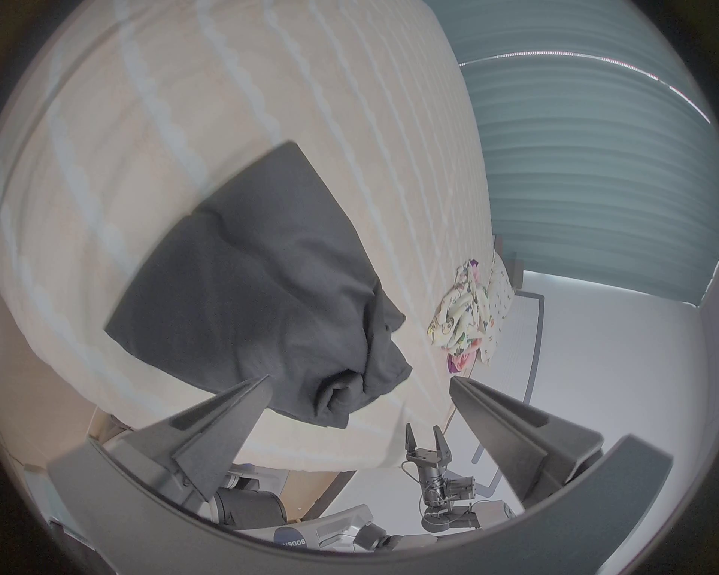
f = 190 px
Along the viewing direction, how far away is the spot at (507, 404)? The depth is 5.3 centimetres.
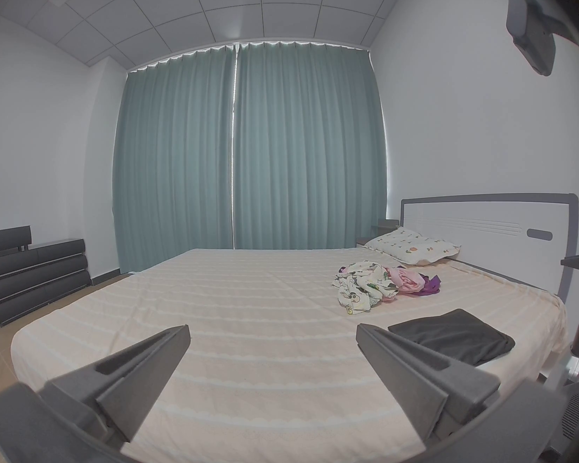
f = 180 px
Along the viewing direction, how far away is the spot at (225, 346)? The depth is 36.6 centimetres.
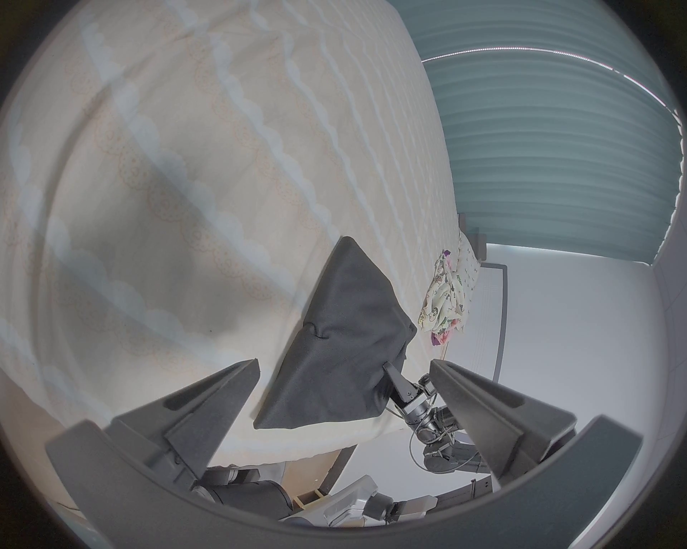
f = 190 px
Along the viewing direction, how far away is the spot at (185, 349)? The depth is 9.3 centimetres.
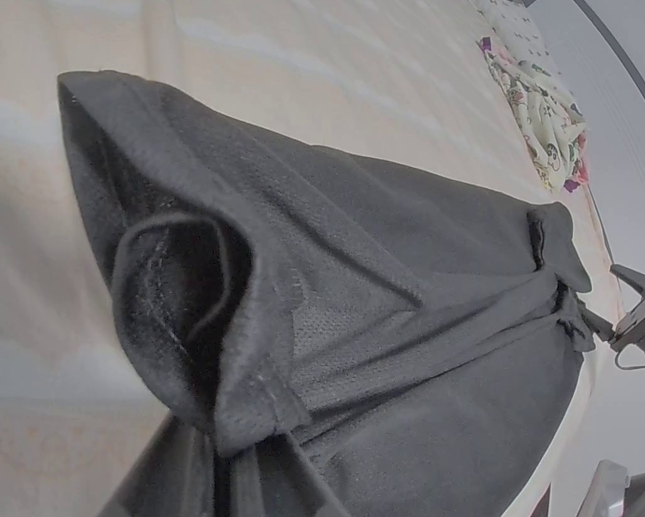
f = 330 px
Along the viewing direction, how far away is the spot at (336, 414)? The depth is 12.1 centimetres.
